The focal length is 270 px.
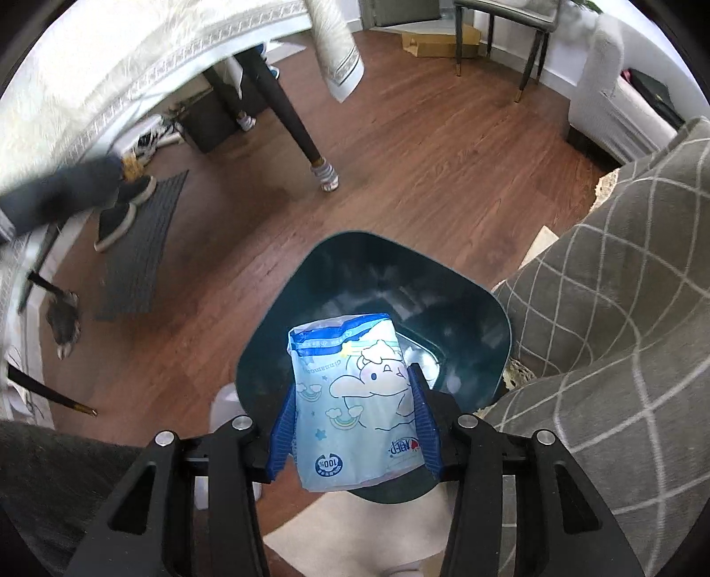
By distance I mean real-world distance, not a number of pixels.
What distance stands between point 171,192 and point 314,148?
638 mm

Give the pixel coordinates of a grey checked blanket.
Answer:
(612, 347)

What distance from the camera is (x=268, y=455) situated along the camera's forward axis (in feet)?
0.21

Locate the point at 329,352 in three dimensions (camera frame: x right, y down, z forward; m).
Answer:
(-0.011, 0.023, 0.115)

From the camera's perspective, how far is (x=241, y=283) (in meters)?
0.61

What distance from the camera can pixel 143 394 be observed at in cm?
54.5

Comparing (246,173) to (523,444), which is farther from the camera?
(246,173)

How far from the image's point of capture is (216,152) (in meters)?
0.83

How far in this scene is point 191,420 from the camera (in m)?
0.51

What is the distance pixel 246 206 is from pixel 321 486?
2.474 feet

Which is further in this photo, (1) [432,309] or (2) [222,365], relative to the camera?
(2) [222,365]

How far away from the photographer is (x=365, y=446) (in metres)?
0.09

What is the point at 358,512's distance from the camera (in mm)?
409

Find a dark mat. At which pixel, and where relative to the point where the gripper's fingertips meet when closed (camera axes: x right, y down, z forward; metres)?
(141,248), offset (-0.736, -0.210, 0.589)

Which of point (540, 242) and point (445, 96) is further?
point (445, 96)

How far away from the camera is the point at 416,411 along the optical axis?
0.10 meters

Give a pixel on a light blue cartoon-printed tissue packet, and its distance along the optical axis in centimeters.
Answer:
[356,399], 10.3 centimeters

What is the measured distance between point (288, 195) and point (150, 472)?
727 millimetres

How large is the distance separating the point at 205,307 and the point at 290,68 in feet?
4.49

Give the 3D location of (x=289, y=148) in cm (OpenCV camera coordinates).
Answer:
(-20.8, -48.3, 76.2)
